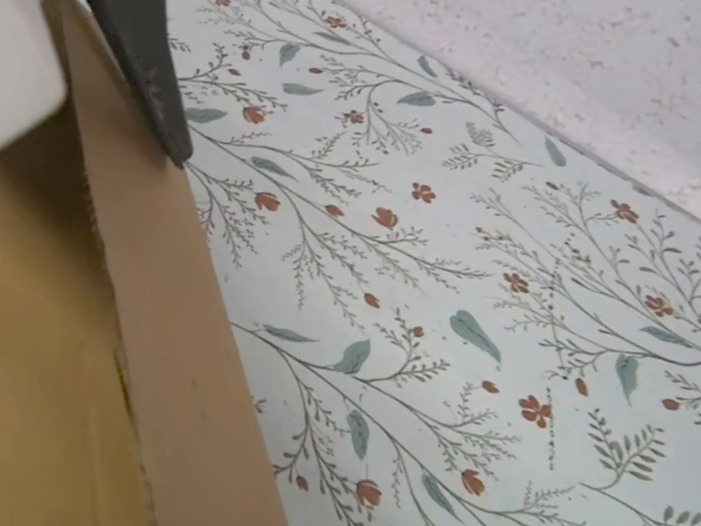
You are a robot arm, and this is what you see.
Operator: Could you figure out which of pixel (x=423, y=192) and pixel (x=305, y=273) is farther away?
Robot: Pixel (x=423, y=192).
Operator: Could you figure out which of pixel (x=247, y=145) and pixel (x=304, y=46) is farther away?
Robot: Pixel (x=304, y=46).
Operator: Would you say pixel (x=367, y=286) lies more than 0.21 meters from where the camera is? True or false?
Robot: True.
